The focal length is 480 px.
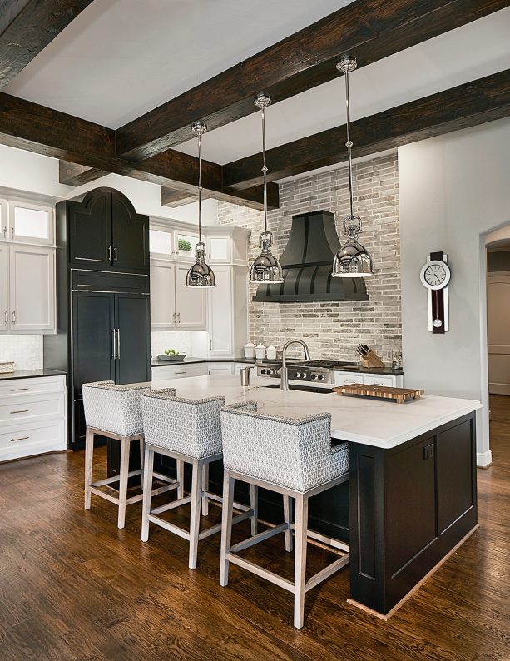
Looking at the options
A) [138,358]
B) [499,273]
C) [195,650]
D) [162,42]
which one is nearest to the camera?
[195,650]

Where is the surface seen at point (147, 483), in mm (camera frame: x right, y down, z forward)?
(-693, 986, 3092)

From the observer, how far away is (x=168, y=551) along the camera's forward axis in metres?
2.96

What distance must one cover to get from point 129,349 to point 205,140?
2.61 meters

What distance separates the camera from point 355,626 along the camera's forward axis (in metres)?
2.19

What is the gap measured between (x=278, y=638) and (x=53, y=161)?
5582 mm

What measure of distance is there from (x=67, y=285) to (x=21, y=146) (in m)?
1.78

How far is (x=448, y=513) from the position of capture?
9.29 feet

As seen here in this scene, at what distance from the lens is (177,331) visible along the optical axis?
6.85 meters

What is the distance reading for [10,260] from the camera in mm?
5043

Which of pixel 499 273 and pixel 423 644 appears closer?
pixel 423 644

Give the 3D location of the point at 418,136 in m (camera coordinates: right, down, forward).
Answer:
(1.36, -1.62, 4.00)

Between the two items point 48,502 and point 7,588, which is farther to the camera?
point 48,502

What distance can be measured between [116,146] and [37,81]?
3.13 feet

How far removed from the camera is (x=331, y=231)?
584cm

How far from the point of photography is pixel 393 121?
402cm

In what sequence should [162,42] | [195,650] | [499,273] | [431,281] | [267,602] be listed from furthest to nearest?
[499,273] > [431,281] > [162,42] > [267,602] > [195,650]

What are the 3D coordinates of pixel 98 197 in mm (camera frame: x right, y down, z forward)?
(-1804, -1531, 5523)

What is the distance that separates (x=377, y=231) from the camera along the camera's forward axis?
5621 millimetres

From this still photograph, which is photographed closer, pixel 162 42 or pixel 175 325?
pixel 162 42

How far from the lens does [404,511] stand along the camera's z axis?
2.41 m

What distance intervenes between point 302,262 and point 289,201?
43.9 inches

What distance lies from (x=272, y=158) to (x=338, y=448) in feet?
11.1
